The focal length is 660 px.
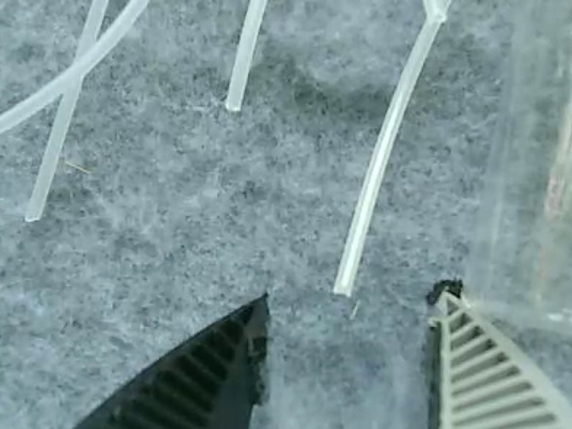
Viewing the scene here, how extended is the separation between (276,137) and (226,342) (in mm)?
45

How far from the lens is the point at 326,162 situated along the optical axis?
13.6 cm

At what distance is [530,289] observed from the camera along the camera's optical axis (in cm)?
12.9

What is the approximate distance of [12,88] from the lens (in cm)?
14.9

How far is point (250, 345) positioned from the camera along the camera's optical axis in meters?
0.118

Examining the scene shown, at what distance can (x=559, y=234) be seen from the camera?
0.128m

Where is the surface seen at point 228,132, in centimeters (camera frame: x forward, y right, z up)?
(14.0, -1.2, 1.8)

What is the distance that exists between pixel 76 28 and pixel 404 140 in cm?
7.6

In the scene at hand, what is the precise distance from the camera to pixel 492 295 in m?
0.130

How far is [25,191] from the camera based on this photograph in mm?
147

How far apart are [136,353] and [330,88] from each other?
6.9 centimetres

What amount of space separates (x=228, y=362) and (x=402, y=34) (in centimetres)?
7.4

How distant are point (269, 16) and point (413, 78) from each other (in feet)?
0.109

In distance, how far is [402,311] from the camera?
0.132 meters

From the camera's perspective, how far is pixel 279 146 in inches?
5.43

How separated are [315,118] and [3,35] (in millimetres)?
74

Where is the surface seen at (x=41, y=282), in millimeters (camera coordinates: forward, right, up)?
(145, -54, -15)

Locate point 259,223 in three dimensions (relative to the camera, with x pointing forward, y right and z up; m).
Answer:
(0.138, -0.006, -0.002)
